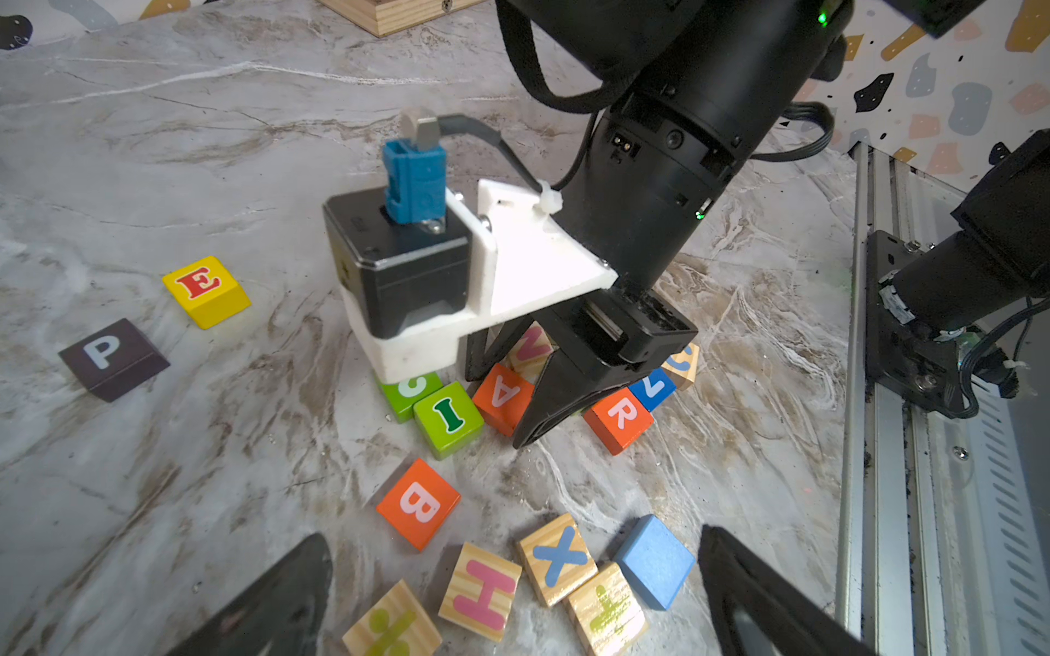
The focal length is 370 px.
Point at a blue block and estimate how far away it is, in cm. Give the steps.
Pixel: (654, 558)
Edge pixels: (631, 586), (678, 540)
Apparent span = sqrt((678 - 631)^2 + (586 - 540)^2) = 66 px
Physical span: about 3.3 cm
Depth = focal length * physical span / apparent span = 370 * 3.3 / 66 = 18.5 cm
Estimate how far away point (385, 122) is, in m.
0.348
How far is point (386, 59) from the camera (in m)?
0.403
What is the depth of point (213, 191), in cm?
27.0
